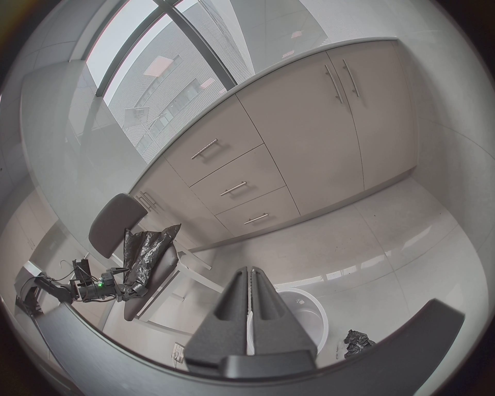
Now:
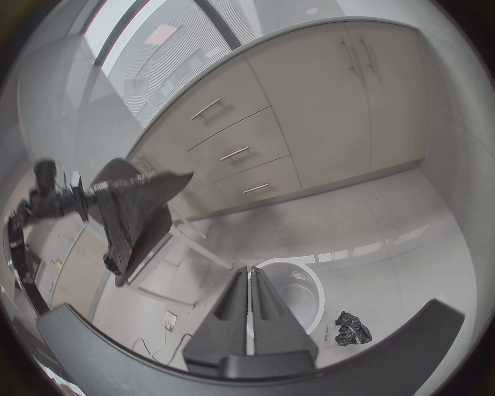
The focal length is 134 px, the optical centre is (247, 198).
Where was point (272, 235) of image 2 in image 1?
[276, 262]
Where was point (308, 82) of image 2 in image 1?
[296, 117]
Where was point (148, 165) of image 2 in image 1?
[151, 200]
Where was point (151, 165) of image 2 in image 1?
[154, 200]
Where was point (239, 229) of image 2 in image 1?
[242, 258]
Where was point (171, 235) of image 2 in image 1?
[178, 271]
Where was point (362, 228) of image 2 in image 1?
[362, 246]
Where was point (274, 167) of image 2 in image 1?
[272, 198]
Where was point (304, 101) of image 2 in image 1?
[294, 136]
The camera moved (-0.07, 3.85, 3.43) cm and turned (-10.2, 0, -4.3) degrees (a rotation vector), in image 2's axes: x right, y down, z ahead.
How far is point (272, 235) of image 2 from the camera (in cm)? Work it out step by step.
Same point in image 1: (276, 262)
Lens distortion: too large to triangulate
Depth ≈ 72.1 cm
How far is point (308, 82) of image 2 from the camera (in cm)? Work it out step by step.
Same point in image 1: (296, 117)
Lens distortion: too large to triangulate
Depth ≈ 34.4 cm
